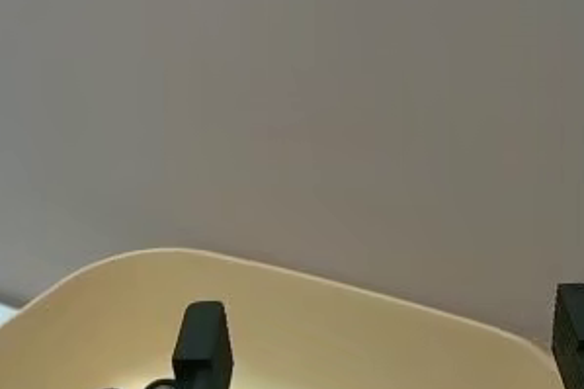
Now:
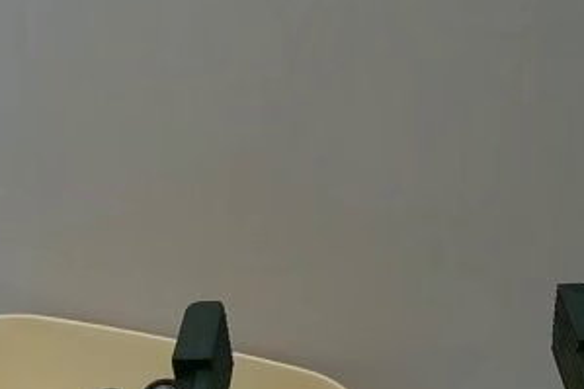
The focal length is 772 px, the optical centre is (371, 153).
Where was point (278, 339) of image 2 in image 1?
[452, 282]
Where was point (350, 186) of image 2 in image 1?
[555, 115]
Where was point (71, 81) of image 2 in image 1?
out of view
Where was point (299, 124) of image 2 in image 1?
[499, 42]
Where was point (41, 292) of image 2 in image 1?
[192, 224]
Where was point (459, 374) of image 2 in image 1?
out of view
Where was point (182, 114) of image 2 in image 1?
[359, 31]
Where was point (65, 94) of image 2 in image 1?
[225, 10]
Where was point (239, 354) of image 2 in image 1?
[407, 298]
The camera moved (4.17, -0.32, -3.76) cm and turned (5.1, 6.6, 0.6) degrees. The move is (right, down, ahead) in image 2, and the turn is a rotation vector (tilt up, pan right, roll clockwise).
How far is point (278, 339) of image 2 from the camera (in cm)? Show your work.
Same point in image 1: (452, 282)
Lens distortion: small
Corrected for the turn = (452, 282) rotated by (-5.1, -6.6, -0.6) degrees = (365, 353)
Disparity in x = 365 - 278 = 87 px
Pixels from centre = 365 - 371 = -6 px
Depth = (focal length * move right - pixels from centre * move ahead) / disparity = (772 * 4.17 - (-6) * (-3.76)) / 87 = (3219.24 - 22.56) / 87 = 3196.68 / 87 = 36.7 cm
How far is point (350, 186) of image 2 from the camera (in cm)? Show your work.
Same point in image 1: (555, 115)
Lens distortion: small
Corrected for the turn = (555, 115) rotated by (-5.1, -6.6, -0.6) degrees = (463, 182)
Disparity in x = 463 - 350 = 113 px
Pixels from centre = 463 - 371 = 92 px
Depth = (focal length * move right - pixels from centre * move ahead) / disparity = (772 * 4.17 - 92 * (-3.76)) / 113 = (3219.24 - (-345.92)) / 113 = 3565.16 / 113 = 31.6 cm
